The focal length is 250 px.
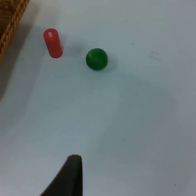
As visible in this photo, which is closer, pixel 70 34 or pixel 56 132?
pixel 56 132

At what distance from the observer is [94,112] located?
48.4cm

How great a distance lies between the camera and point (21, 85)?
1.683 feet

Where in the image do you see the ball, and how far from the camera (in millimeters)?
(97,58), 493 millimeters

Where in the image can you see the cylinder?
(52, 43)

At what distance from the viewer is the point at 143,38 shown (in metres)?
0.56

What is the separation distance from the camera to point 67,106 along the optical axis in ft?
1.61

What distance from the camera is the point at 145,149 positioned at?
0.45 metres

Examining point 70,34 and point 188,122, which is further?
point 70,34

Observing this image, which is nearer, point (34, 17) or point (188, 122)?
point (188, 122)

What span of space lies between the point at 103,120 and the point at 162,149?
0.12 m

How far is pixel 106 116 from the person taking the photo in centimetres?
48.0

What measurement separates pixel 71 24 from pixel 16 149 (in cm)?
30.4

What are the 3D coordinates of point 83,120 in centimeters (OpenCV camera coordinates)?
(-2.7, 4.4, 47.8)

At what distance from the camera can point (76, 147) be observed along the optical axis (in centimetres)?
45.6

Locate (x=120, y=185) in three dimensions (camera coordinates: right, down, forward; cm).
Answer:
(3.8, 15.0, 42.7)

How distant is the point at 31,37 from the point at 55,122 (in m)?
0.21

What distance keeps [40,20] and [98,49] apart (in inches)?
7.02

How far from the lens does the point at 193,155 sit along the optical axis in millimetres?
446
